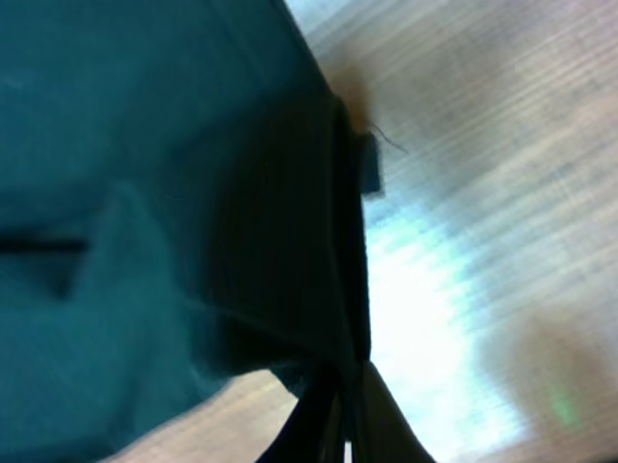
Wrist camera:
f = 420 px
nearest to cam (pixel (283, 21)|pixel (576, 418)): pixel (283, 21)
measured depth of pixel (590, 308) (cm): 17.6
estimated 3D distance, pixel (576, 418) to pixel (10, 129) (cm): 29.1
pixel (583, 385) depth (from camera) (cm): 19.8
